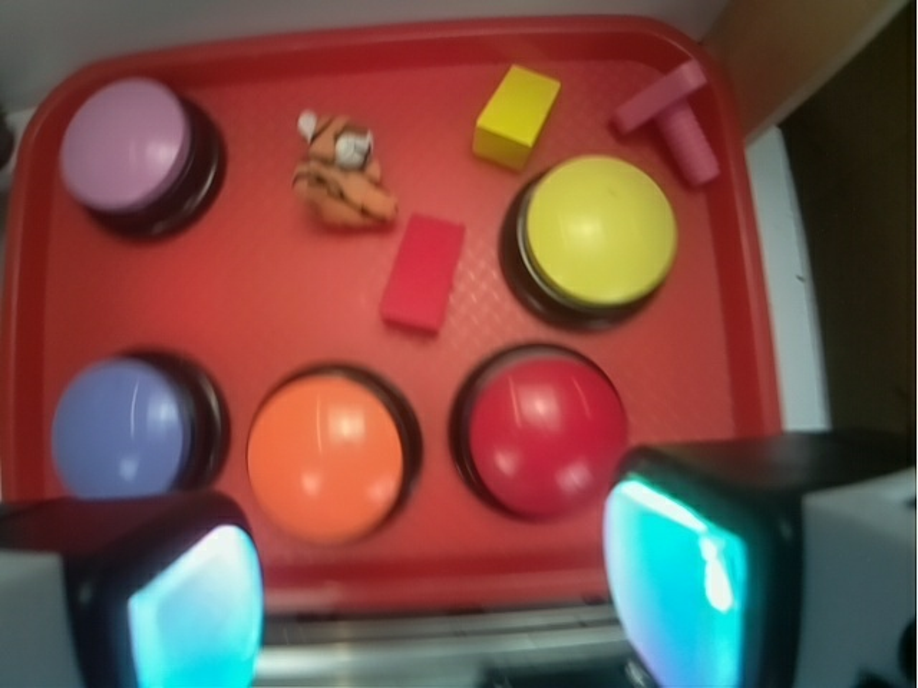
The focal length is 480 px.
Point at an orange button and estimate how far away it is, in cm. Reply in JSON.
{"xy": [326, 456], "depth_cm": 21.2}
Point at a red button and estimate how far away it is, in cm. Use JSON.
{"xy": [541, 435], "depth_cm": 21.1}
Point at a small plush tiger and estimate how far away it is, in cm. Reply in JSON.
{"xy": [340, 172], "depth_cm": 22.5}
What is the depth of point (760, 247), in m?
0.24
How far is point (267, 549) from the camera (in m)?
0.24
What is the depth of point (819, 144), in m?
0.26
